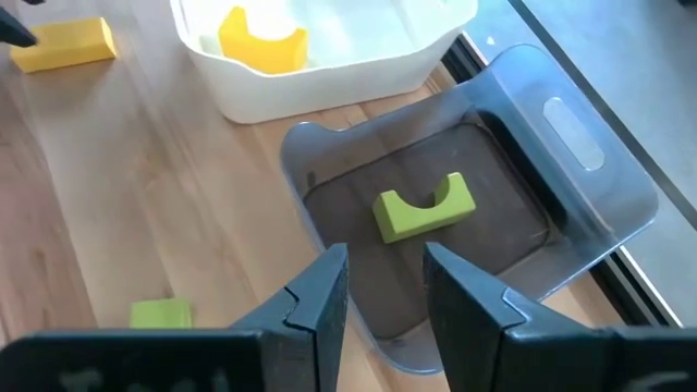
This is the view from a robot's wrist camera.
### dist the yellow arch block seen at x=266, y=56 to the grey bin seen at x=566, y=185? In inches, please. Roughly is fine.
Approximately 10 inches.

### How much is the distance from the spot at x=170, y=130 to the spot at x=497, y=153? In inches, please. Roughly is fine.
Approximately 10 inches.

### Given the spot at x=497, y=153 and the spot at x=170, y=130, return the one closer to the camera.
The spot at x=170, y=130.

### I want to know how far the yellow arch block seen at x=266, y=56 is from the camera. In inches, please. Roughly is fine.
Approximately 11 inches.

